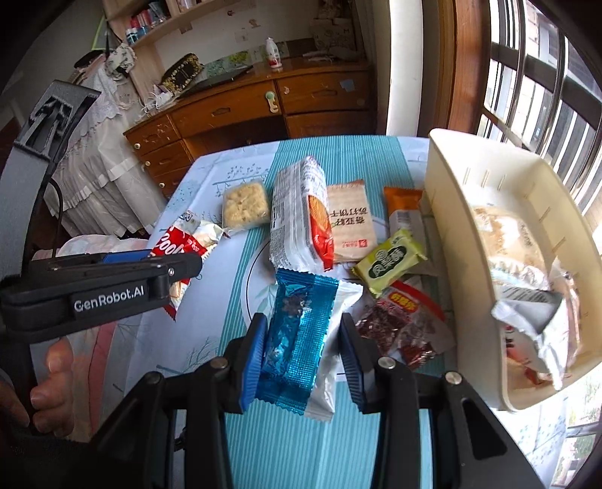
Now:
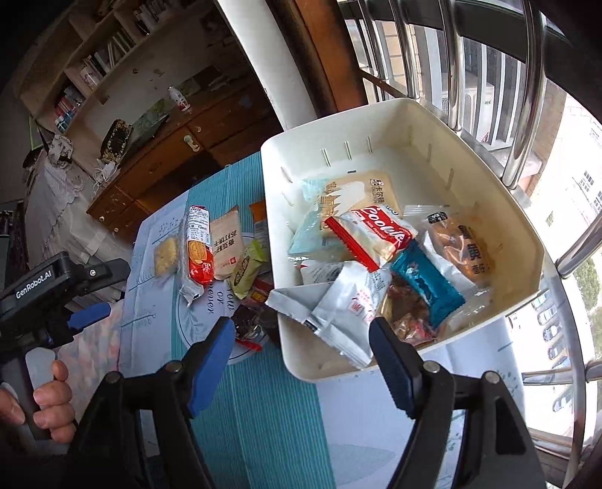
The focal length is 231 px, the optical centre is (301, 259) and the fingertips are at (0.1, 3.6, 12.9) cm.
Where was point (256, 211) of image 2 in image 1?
[398, 197]
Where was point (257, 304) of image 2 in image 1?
[403, 310]
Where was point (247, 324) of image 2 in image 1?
[388, 333]
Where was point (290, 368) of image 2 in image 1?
[506, 393]
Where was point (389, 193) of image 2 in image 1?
[532, 240]
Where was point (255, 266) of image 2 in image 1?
[413, 262]
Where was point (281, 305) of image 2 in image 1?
[512, 318]
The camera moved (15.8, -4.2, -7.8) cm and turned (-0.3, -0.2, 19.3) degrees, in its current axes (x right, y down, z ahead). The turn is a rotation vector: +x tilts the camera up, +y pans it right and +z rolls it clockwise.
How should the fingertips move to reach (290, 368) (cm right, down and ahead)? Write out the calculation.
Match in image 1: (506, 393)
Lens distortion: too large to triangulate
Depth ≈ 15.8 cm
Right of the camera ≈ -0.8 cm
Down from the camera ≈ 8.1 cm
From the fingertips = (right, down, depth) - fingertips = (-0.8, 8.1, 15.8) - (0.1, 3.6, 12.9) = (-0.9, 4.5, 2.9) cm
Would the fingertips close on that exact spot? no
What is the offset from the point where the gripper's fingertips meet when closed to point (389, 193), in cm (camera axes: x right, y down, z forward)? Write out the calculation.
Match in image 1: (532, 240)
Lens distortion: too large to triangulate
Depth ≈ 25.2 cm
Right of the camera ≈ 10.4 cm
Down from the camera ≈ -7.8 cm
From the fingertips = (right, down, depth) - fingertips = (10.4, -7.8, 25.2) - (0.1, 3.6, 12.9) = (10.3, -11.4, 12.3) cm
Would the fingertips close on that exact spot? no
